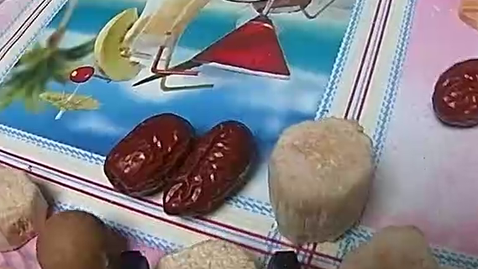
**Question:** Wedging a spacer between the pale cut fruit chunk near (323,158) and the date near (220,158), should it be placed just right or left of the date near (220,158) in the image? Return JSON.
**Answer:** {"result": "right"}

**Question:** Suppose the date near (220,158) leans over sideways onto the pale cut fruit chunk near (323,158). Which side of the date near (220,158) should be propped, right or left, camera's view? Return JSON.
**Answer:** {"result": "right"}

